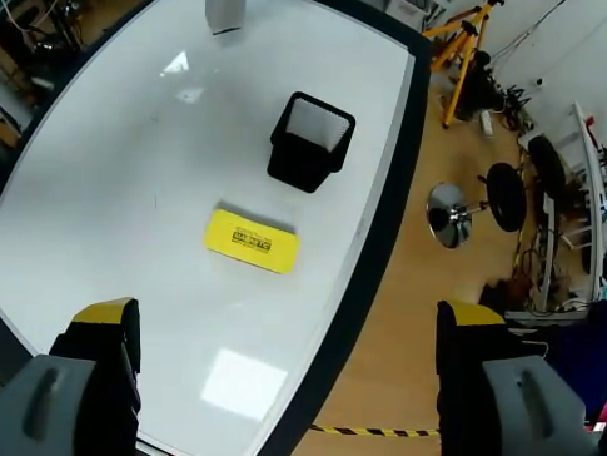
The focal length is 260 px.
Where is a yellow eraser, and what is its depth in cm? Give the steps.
Pixel: (254, 243)
Edges: (207, 226), (295, 257)
Apparent span = √((295 − 207)² + (257 − 226)²) = 93 px
Real span ≈ 10.9 cm
Distance = focal length × real span / apparent span = 260 × 10.9 / 93 = 30.5 cm
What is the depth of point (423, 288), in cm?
116.7
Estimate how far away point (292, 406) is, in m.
0.272
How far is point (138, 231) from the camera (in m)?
0.305
